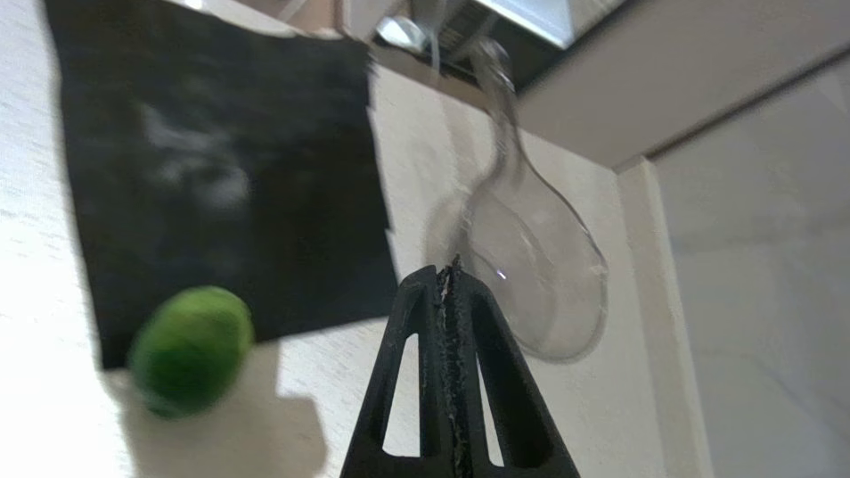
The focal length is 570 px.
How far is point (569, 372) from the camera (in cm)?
55.3
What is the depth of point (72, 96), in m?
0.367
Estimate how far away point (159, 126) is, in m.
0.393
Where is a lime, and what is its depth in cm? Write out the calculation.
Position in the image: (192, 349)
Opposite edges: (147, 407), (236, 296)
Size in pixels = sqrt((236 - 147)**2 + (407 - 296)**2) = 142 px
Actual size ~ 7.7 cm
Distance from the camera = focal length * actual size / size in pixels = 570 * 7.7 / 142 = 30.9 cm
